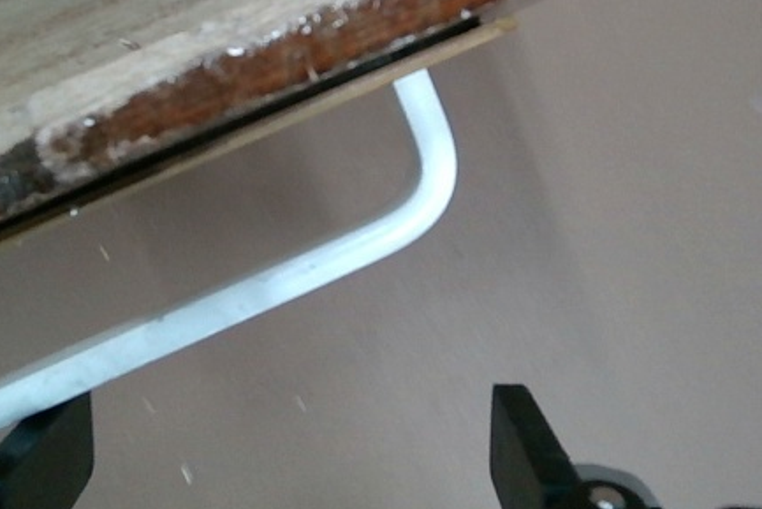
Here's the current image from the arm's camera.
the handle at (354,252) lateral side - Right.
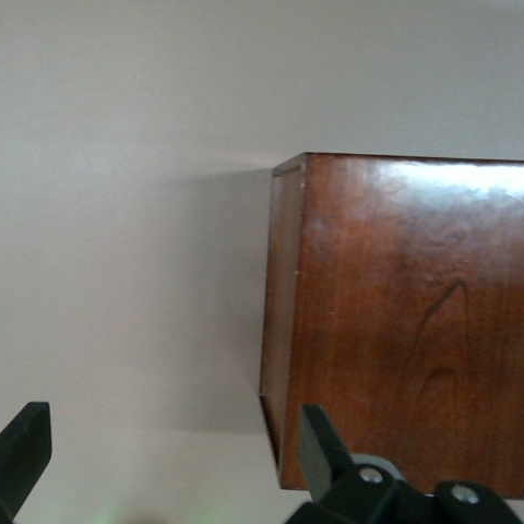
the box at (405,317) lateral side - Right.
